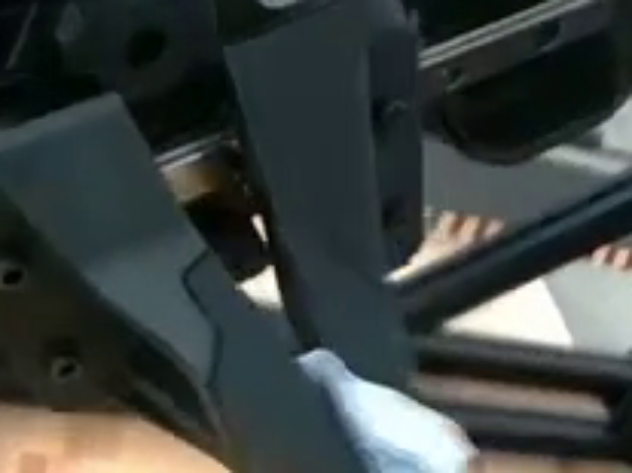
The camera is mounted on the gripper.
Work out how far the spot at pixel <206, 367> is from the camera's viewpoint. 0.134 m
depth check: the spot at pixel <578, 62> vs the spot at pixel <135, 22>, which is farther The spot at pixel <578, 62>
Where along the depth axis is the spot at pixel <190, 169>, counting from the camera? 0.167 m
Which one is closer to the lens, the spot at pixel <212, 166> or the spot at pixel <529, 154>, in this image? The spot at pixel <212, 166>
Taking depth into account, what's the distance between the spot at pixel <352, 175> and the spot at pixel <135, 22>? 0.043 m
